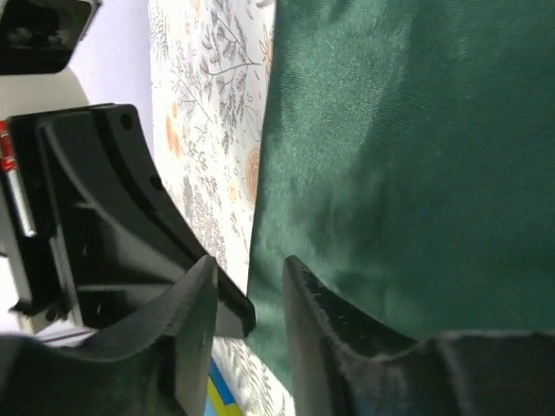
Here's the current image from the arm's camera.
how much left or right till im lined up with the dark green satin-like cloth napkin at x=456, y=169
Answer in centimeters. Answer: 5.1 to the right
